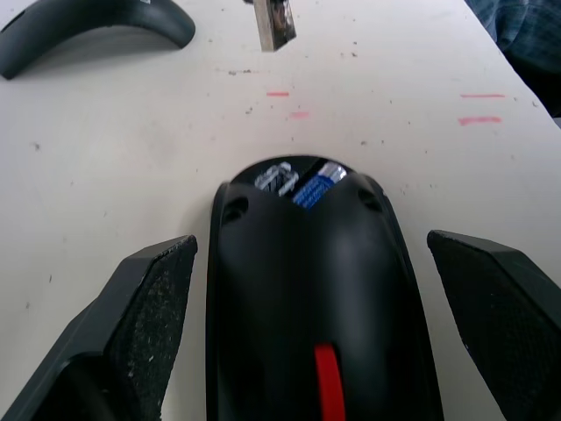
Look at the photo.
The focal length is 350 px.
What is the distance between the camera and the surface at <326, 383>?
71 mm

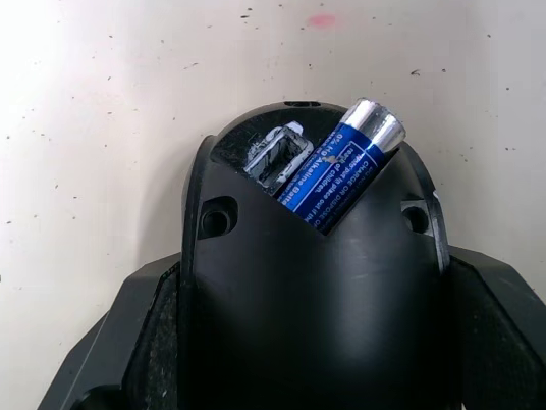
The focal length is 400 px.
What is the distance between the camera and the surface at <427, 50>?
126 mm

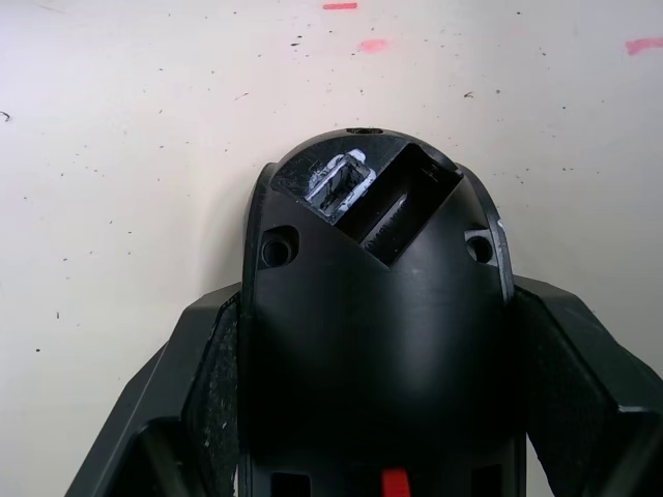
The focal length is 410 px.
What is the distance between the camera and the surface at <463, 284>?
80 mm

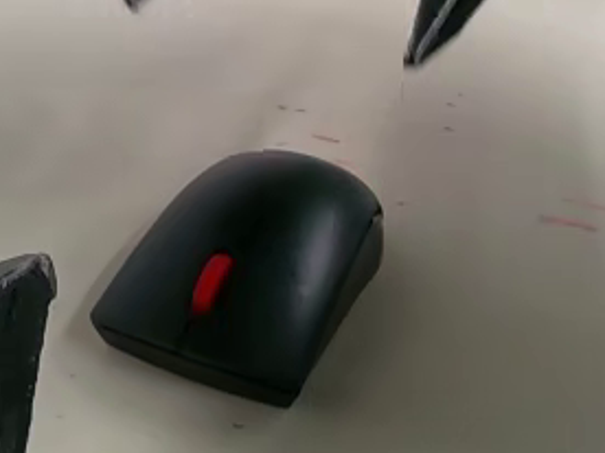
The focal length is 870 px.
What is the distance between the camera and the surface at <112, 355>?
228 mm

